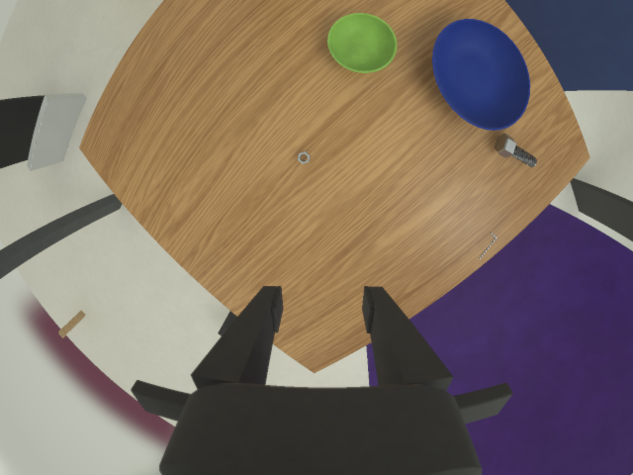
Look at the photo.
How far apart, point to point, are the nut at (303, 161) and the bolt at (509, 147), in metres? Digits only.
0.312
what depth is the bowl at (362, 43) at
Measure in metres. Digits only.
0.287
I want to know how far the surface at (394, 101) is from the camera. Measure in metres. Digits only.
0.321
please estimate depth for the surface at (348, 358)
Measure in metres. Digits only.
1.768
